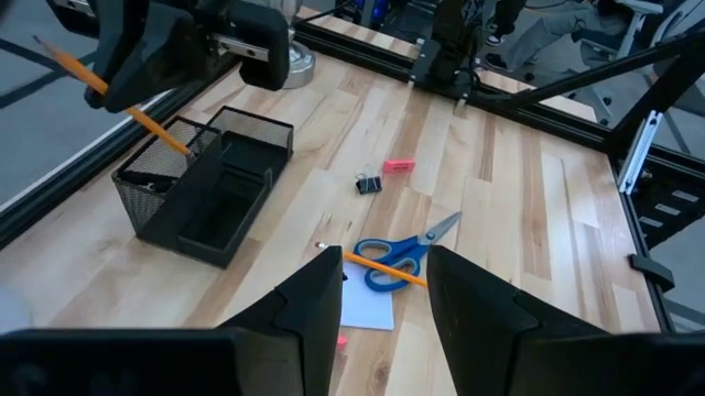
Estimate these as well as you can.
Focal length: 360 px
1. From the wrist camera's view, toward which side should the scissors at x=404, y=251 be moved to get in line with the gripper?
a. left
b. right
a
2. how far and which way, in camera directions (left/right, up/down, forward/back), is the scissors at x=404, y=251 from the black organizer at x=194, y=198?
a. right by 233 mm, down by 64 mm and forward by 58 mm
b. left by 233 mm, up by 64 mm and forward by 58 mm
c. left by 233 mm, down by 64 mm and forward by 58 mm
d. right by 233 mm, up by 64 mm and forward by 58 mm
a
